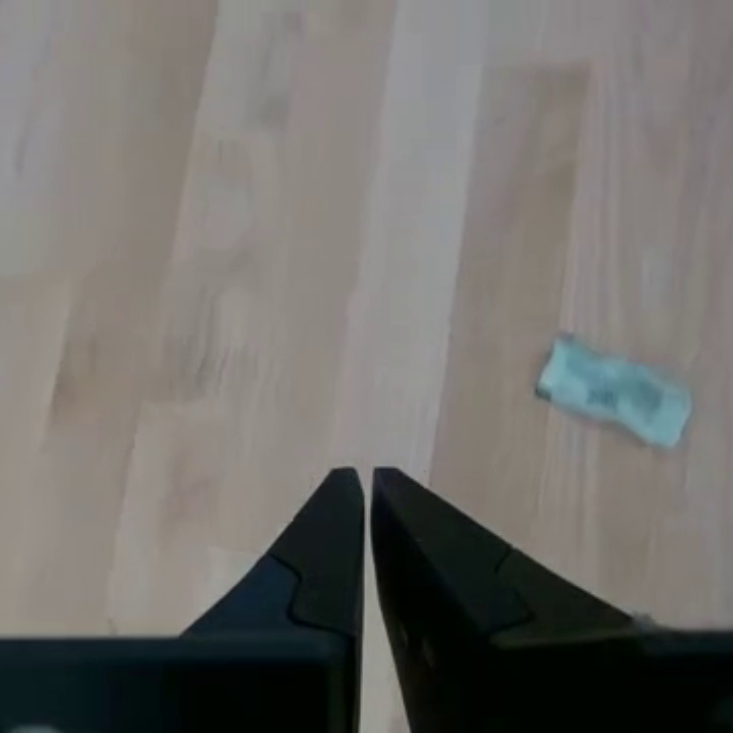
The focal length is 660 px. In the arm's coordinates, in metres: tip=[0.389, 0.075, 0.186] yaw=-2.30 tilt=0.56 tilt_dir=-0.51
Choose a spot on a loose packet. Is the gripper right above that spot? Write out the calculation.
Loose packet: pixel (617, 393)
Where the gripper would land: (383, 498)
Offset right in the picture: about 0.101 m
Offset up in the picture: about 0.043 m
Picture right, in the arm's axes = (cos(yaw), sin(yaw)) = (cos(-2.30), sin(-2.30)) = (-0.666, -0.746)
Picture up, in the arm's axes = (-sin(yaw), cos(yaw)) = (0.746, -0.666)
Move = offset right * picture right + offset up * picture up = 0.101 * (-0.666, -0.746) + 0.043 * (0.746, -0.666) = (-0.035, -0.104) m
Goal = tip + move = (0.389, 0.075) + (-0.035, -0.104) = (0.354, -0.029) m
Length of the move = sqrt((-0.035)^2 + (-0.104)^2) = 0.110 m
Lined up (within 0.02 m)? 0.110 >= 0.02, so no
